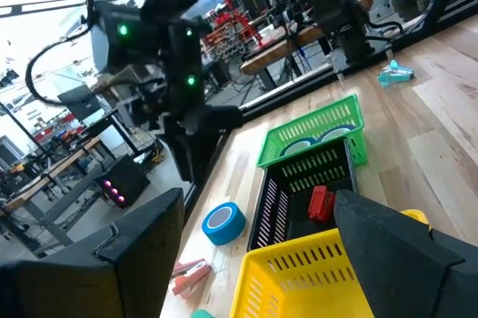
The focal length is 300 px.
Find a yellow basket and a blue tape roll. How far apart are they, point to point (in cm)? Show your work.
Yellow basket: at (297, 282), depth ≈ 27.3 cm
Blue tape roll: at (224, 222), depth ≈ 40.9 cm
Offset across the image ≈ 7.7 cm
Depth offset = 40.9 - 27.3 = 13.6 cm
Total distance = √(offset across the image² + depth offset²) = √(7.7² + 13.6²) = 15.6 cm
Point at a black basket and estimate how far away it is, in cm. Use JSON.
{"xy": [319, 167], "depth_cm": 38.4}
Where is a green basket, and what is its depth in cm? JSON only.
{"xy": [339, 114], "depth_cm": 45.5}
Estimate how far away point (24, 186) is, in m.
3.058
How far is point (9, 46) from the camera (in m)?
3.682
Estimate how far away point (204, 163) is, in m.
0.395
